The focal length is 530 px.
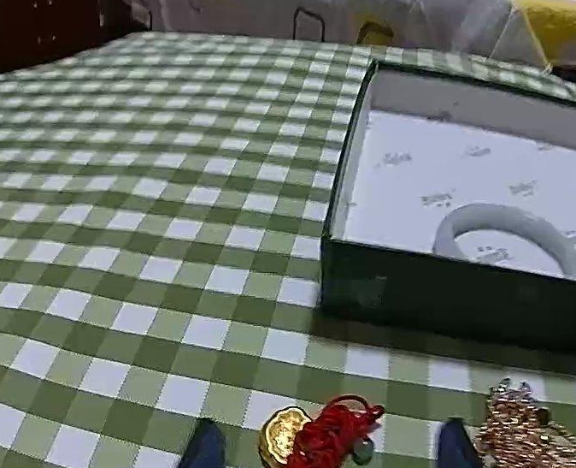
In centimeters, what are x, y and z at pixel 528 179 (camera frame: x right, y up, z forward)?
(14.2, 3.6, 29.1)

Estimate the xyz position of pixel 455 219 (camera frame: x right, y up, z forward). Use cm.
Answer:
(7.6, 0.8, 23.3)

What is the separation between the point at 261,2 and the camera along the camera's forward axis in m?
0.993

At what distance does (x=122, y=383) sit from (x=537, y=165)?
273 millimetres

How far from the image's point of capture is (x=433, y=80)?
1.111ft

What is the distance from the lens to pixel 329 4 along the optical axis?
2.652 feet

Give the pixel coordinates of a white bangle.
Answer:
[508,238]

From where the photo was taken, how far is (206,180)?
0.272 meters

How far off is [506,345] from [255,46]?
0.363 meters

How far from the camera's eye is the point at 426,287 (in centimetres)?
17.5

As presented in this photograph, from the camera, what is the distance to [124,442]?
0.484 feet

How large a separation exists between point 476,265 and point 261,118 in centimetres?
21.0

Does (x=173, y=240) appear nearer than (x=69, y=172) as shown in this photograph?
Yes

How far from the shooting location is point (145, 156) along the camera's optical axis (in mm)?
293

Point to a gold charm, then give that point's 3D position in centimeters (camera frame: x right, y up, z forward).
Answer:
(320, 452), at (0.8, -6.0, 13.7)

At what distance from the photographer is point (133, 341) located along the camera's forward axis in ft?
0.597

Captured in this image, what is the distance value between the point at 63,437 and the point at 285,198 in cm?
15.6

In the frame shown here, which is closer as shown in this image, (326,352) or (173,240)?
(326,352)
